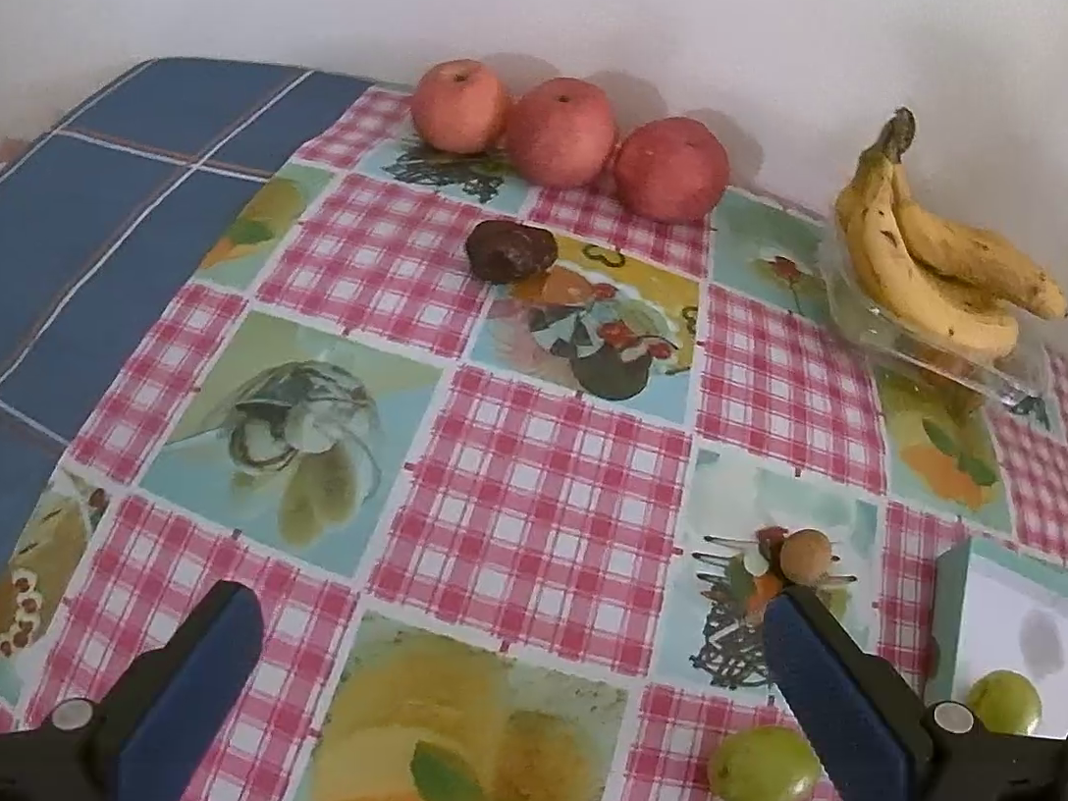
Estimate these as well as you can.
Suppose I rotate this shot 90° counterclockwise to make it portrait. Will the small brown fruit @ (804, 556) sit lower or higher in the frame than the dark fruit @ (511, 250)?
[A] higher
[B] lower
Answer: A
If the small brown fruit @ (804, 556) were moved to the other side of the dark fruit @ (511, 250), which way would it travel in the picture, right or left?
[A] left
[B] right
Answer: A
